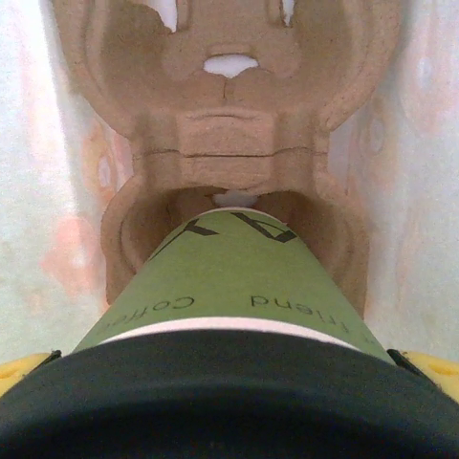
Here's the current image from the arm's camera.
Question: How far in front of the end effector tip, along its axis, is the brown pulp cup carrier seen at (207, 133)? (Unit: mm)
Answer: 66 mm

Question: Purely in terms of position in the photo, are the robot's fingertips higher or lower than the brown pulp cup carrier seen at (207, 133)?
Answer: lower

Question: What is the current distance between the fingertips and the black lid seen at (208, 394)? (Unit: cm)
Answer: 4.3 cm

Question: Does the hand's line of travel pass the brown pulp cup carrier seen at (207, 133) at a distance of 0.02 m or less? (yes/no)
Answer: no

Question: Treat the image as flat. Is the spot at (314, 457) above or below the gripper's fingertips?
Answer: below

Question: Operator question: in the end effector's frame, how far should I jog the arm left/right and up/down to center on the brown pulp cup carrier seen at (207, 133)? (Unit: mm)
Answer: left: 5 mm and up: 45 mm

